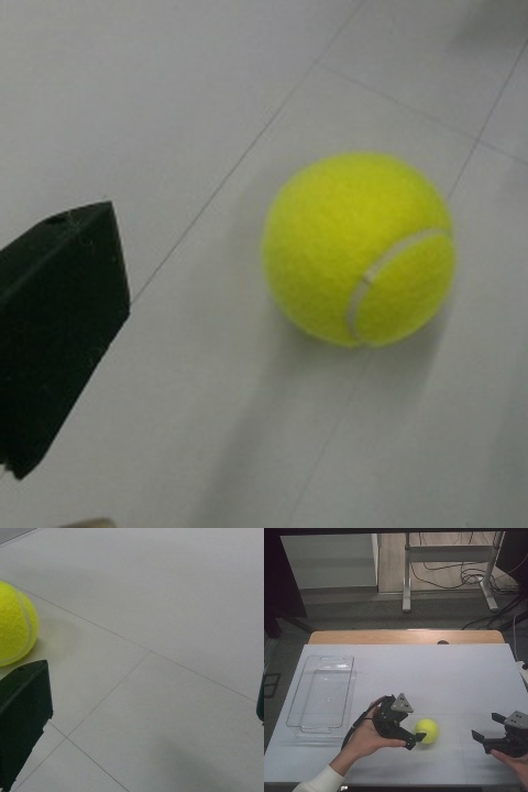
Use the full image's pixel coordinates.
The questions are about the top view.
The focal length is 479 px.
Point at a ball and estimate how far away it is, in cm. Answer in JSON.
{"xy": [359, 249], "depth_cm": 13.8}
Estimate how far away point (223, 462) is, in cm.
16.6
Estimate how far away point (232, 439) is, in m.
0.169
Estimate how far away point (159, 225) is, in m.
0.201
